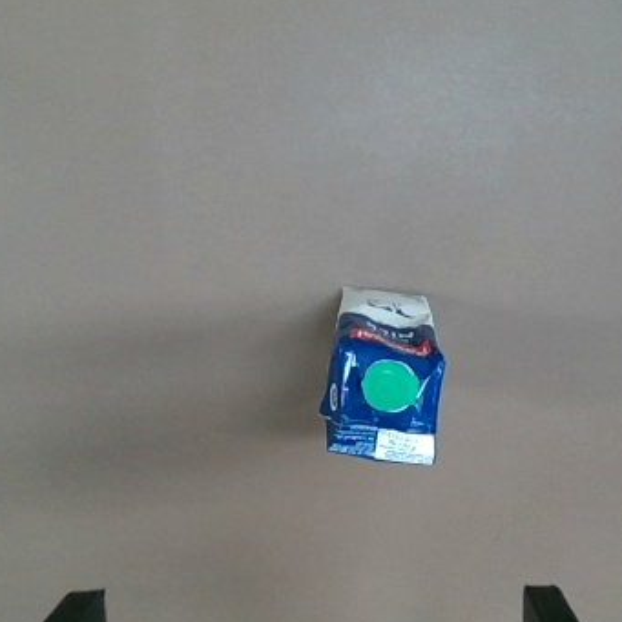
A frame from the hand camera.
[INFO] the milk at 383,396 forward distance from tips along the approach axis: 27.3 cm
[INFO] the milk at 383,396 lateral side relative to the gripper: right
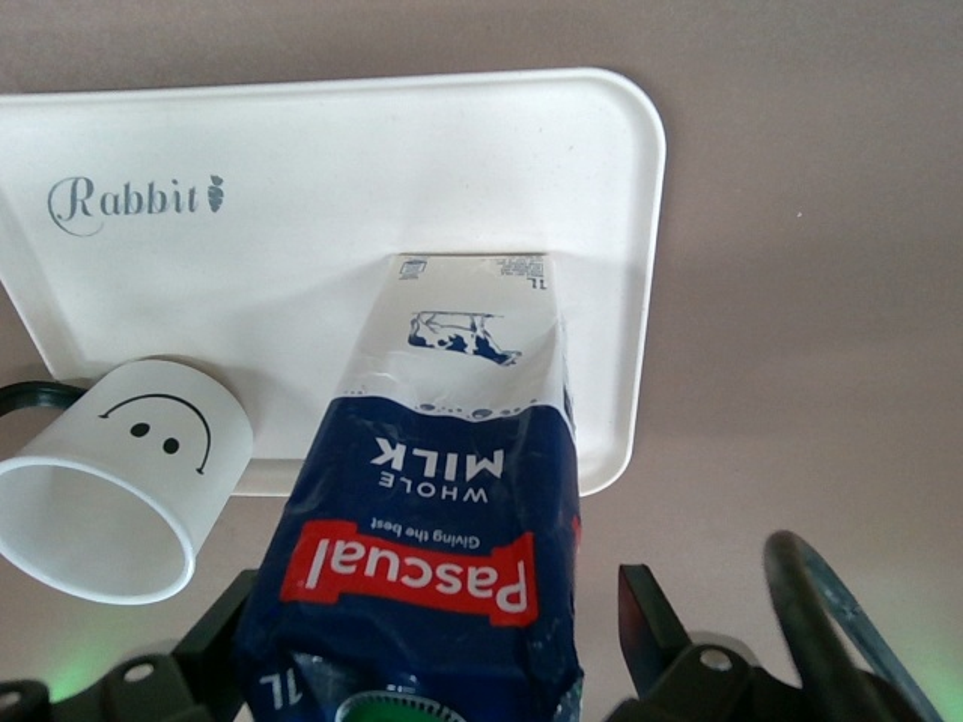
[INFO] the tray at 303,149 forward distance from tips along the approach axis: 10.3 cm
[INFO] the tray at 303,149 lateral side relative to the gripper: left
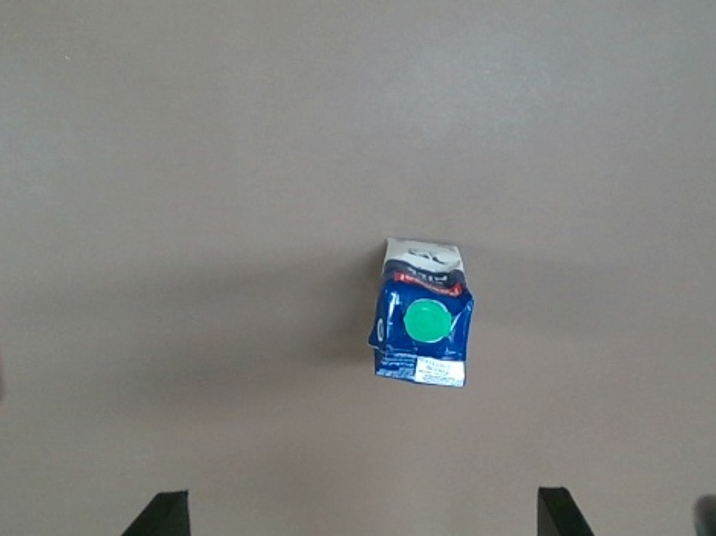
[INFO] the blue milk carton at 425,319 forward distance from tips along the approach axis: 27.4 cm
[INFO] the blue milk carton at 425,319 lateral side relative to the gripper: right
